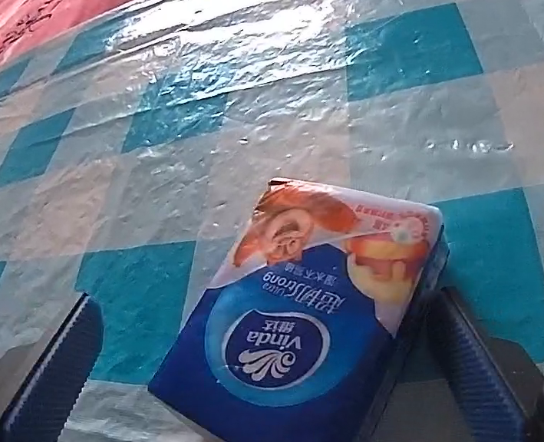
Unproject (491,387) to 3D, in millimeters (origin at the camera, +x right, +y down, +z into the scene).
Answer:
(41, 32, 78)

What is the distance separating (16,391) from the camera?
0.249 ft

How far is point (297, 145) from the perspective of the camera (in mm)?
180

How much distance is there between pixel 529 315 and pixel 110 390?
13.2 cm

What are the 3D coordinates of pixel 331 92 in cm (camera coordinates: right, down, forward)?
(2.5, -5.3, 19.0)

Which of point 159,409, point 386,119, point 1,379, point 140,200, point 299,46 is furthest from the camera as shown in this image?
point 299,46

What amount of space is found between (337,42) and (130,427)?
182 millimetres

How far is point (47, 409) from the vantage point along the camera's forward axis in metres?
0.084

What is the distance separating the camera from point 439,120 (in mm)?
159

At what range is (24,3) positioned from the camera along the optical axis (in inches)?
43.15

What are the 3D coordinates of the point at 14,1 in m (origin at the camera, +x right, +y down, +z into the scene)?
(-0.857, -0.705, 1.271)

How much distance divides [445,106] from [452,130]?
0.041 feet

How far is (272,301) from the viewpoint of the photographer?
11.4cm

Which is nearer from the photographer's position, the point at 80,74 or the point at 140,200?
the point at 140,200

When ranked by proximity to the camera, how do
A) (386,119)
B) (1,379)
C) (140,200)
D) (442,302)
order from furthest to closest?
1. (140,200)
2. (386,119)
3. (442,302)
4. (1,379)

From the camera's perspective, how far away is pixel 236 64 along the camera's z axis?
228mm

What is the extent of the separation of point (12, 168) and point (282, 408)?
244 mm

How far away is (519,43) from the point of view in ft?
0.540

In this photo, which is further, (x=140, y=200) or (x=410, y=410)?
(x=140, y=200)

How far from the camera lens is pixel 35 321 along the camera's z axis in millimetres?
179

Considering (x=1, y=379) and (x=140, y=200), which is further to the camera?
(x=140, y=200)

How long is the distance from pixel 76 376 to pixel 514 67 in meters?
0.179

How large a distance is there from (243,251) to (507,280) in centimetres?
7.3
